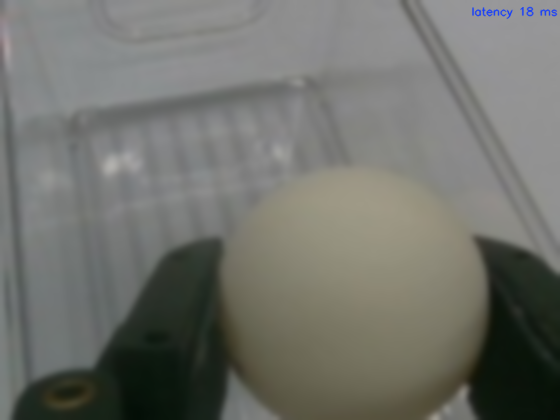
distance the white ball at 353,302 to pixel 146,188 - 0.151 m.
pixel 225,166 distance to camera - 0.216 m.
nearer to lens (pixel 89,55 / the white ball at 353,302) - The white ball at 353,302.
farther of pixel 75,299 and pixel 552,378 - Pixel 75,299.
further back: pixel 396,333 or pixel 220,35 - Pixel 220,35.
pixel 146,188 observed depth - 0.209 m.
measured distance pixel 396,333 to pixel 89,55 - 0.170 m.
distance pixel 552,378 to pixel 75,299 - 0.155 m.
